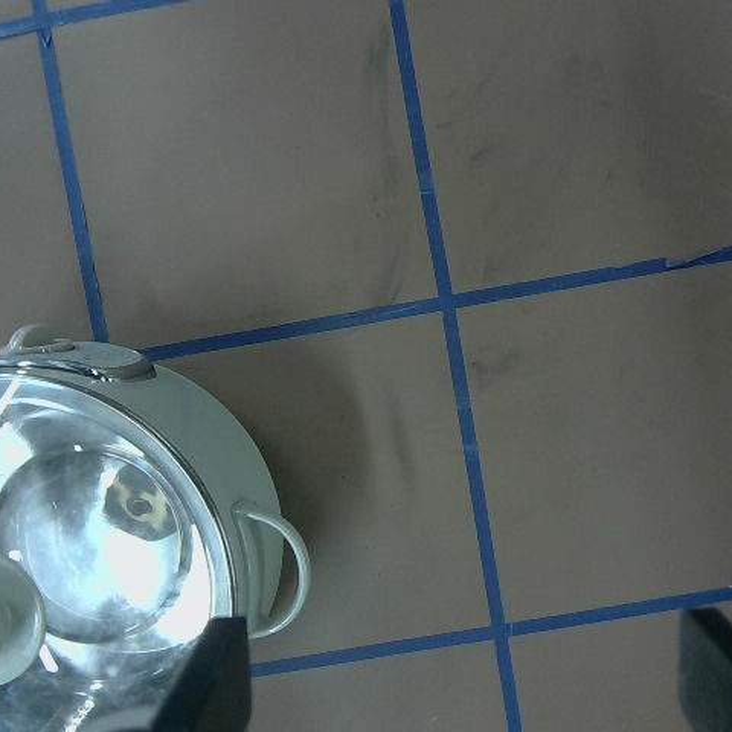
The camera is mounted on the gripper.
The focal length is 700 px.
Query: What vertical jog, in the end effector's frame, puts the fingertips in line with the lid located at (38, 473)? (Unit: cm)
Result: down by 2.3
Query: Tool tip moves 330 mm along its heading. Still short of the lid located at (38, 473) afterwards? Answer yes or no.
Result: no
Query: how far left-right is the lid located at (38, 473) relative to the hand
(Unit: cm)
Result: left by 21.7
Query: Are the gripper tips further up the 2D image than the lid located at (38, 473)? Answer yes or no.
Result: no
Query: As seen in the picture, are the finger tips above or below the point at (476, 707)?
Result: above
